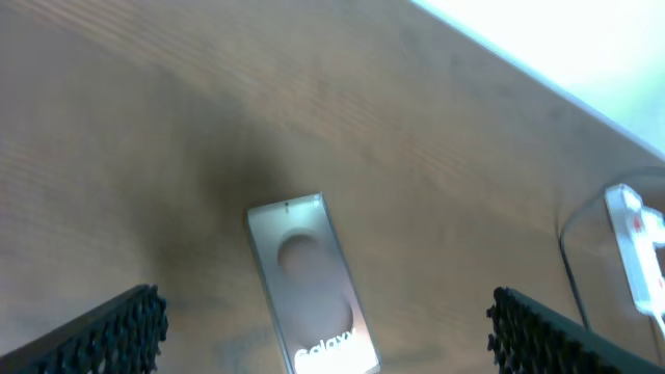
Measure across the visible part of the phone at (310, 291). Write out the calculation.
True span ≈ 7.5 cm
Edge pixels: (270, 303), (350, 280)
Apparent span = √((350 − 270)² + (303 − 280)²) = 83 px
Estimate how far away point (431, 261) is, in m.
0.367
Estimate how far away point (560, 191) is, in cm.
53.7
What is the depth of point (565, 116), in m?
0.649
